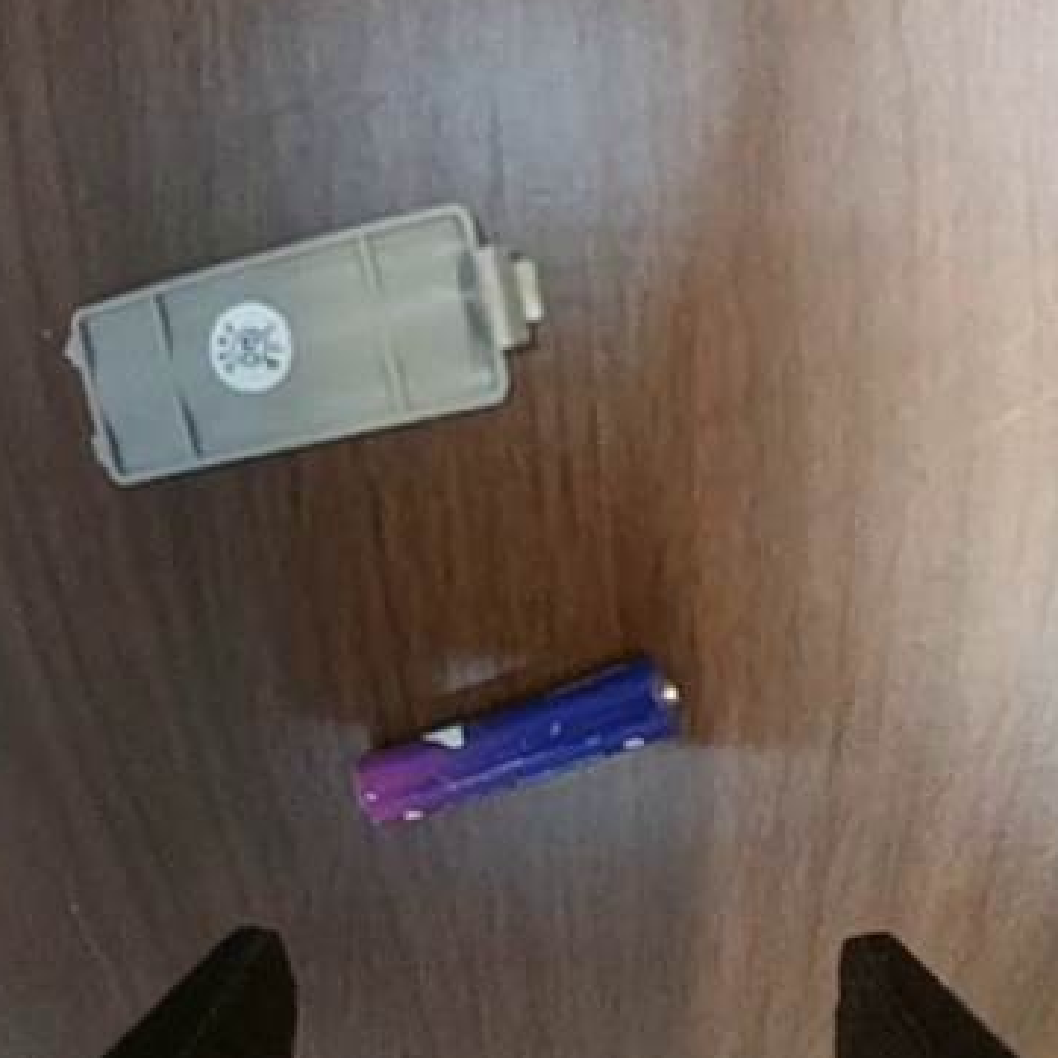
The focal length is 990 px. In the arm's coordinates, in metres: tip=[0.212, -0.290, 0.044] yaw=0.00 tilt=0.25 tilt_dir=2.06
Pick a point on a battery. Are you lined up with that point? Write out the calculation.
Battery: pixel (621, 709)
Where the gripper would land: (595, 806)
Gap right in the picture ≈ 0.004 m
Gap up in the picture ≈ 0.019 m
Picture right, in the arm's axes = (cos(yaw), sin(yaw)) = (cos(0.00), sin(0.00)) = (1.000, 0.000)
Picture up, in the arm's axes = (-sin(yaw), cos(yaw)) = (0.000, 1.000)
Move = gap right × picture right + gap up × picture up = 0.004 × (1.000, 0.000) + 0.019 × (0.000, 1.000) = (0.004, 0.019) m
Target = tip + move = (0.212, -0.290) + (0.004, 0.019) = (0.216, -0.271) m
Length of the move = √(0.004² + 0.019²) = 0.019 m
Lined up (within 0.02 m)? 0.019 < 0.02, so yes
